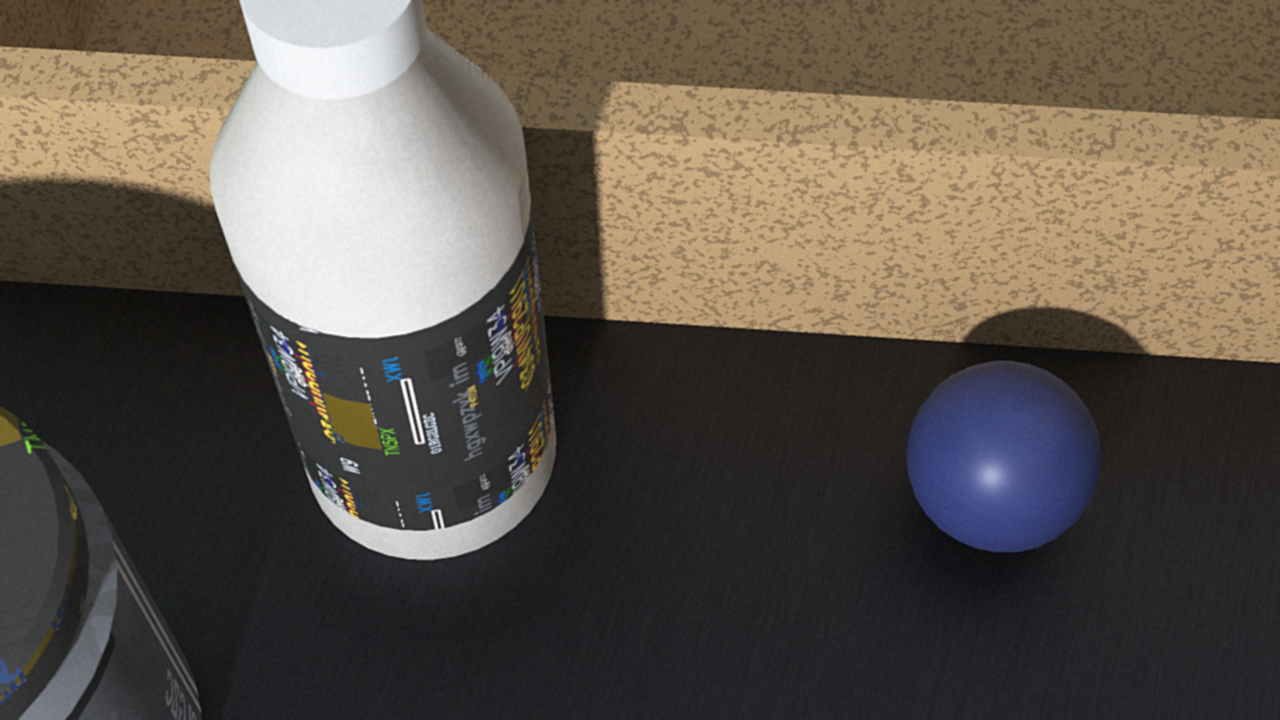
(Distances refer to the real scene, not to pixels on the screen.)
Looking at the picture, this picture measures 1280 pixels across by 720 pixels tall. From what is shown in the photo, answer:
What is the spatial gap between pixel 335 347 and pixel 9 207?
0.134 m

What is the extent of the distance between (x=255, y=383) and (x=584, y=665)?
4.33 inches

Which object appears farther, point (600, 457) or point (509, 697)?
point (600, 457)

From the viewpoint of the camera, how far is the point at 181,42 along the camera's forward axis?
525mm

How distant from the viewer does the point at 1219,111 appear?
0.507m

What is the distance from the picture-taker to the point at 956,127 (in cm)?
41.5

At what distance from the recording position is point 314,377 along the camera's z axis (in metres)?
0.383

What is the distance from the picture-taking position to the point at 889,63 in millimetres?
517

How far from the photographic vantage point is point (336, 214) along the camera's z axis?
34.3 centimetres

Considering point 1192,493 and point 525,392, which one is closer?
point 525,392

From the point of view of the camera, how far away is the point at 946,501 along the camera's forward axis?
421 mm

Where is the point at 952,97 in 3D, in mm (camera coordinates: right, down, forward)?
(82, -69, 511)

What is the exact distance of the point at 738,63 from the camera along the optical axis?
518mm

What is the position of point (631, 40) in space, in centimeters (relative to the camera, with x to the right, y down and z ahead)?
(-0.2, -8.6, 52.3)

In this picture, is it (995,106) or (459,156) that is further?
(995,106)

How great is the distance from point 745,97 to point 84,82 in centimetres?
14.5

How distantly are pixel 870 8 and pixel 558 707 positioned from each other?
21.5cm
